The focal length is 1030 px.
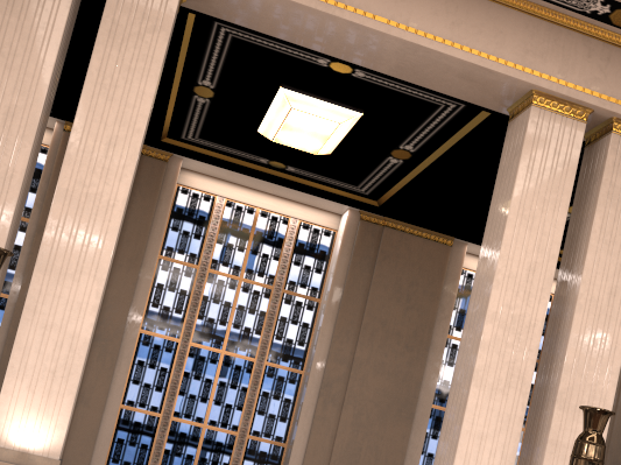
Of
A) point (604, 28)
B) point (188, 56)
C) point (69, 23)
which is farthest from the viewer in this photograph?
point (188, 56)

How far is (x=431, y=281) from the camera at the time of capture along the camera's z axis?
1840 centimetres

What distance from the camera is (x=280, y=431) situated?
58.9ft

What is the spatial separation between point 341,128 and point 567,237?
3831 millimetres

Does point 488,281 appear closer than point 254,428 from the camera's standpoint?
Yes

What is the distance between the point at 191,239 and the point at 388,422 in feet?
15.5

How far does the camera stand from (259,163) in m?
17.7

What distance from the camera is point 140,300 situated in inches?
683

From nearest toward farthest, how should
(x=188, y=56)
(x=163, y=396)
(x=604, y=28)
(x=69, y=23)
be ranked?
1. (x=69, y=23)
2. (x=604, y=28)
3. (x=188, y=56)
4. (x=163, y=396)

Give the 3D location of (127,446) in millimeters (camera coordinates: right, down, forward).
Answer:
(-3135, 3651, 17393)

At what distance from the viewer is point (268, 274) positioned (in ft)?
60.6

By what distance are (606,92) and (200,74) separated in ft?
18.1

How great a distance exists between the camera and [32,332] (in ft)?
33.9

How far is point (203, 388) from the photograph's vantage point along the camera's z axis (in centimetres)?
1784

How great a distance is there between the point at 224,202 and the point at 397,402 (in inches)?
185

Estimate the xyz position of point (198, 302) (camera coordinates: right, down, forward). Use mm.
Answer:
(-1955, 1230, 18103)

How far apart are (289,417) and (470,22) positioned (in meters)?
8.65

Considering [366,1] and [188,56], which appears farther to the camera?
[188,56]

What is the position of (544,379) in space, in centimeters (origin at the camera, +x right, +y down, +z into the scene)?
(275, 171, 1183)

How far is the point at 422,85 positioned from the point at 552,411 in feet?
13.8

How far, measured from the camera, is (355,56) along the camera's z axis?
12.3m

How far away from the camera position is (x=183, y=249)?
59.9 ft
